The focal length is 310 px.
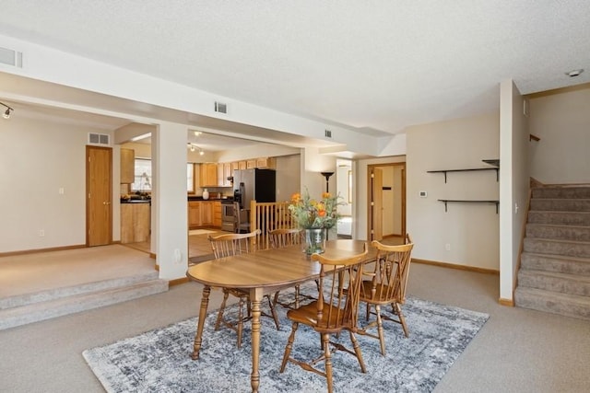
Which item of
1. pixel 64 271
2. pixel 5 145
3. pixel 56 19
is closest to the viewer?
pixel 56 19

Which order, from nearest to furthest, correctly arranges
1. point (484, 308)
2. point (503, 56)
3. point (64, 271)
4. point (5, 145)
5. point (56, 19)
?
point (56, 19), point (503, 56), point (484, 308), point (64, 271), point (5, 145)

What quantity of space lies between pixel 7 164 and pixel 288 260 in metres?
5.54

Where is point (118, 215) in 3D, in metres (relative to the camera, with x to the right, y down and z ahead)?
(-3.77, 0.41, 6.57)

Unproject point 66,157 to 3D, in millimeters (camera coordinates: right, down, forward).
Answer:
(-4364, -741, 5887)

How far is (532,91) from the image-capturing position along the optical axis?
13.1ft

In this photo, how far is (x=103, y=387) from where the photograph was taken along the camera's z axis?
2.12 m

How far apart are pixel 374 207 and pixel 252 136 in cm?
376

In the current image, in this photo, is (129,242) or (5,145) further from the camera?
(129,242)

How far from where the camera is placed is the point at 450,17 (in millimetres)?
2238

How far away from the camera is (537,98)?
5312 mm

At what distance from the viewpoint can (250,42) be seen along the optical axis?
2.60 metres

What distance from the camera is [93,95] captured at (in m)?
3.07

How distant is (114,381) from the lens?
216 centimetres

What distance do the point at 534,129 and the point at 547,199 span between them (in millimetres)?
1385

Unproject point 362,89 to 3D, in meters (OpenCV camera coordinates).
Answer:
(0.83, -1.32, 3.79)

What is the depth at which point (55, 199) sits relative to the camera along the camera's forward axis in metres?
5.75

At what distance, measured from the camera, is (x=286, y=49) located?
8.93ft

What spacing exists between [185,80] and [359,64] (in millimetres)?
1883

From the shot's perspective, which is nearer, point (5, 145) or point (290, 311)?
point (290, 311)

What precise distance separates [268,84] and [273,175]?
4.66 metres

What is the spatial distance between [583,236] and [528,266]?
33.7 inches

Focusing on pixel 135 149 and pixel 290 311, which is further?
pixel 135 149
